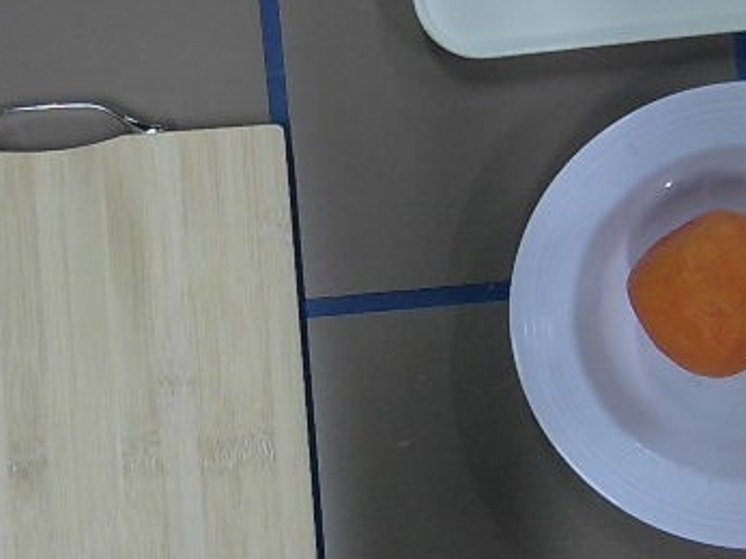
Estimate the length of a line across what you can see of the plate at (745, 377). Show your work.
Real span ~ 22.8 cm
Edge pixels: (745, 82), (745, 547)
Apparent span = 547 - 82 = 465 px
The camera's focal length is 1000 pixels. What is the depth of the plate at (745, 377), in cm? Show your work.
Depth = focal length * real span / apparent span = 1000 * 22.8 / 465 = 49.0 cm
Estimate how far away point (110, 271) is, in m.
0.506
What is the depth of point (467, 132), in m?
0.516
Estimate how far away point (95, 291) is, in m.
0.506
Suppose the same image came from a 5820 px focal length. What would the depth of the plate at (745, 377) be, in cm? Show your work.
Depth = focal length * real span / apparent span = 5820 * 22.8 / 465 = 285.4 cm
